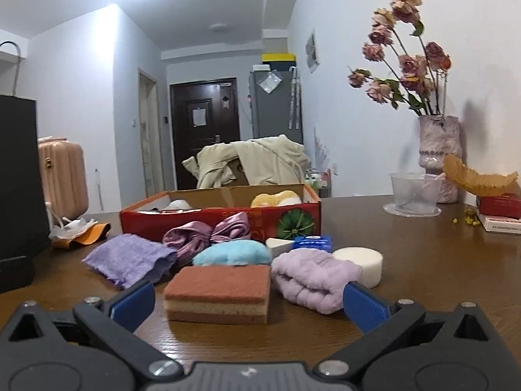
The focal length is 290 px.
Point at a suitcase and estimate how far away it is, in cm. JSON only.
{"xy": [62, 163], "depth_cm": 64.4}
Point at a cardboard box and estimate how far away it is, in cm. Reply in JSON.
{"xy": [271, 226], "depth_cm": 43.4}
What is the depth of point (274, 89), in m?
3.050
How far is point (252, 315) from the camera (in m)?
0.254
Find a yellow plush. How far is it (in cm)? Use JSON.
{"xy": [265, 198], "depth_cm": 60.5}
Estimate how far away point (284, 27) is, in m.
3.300
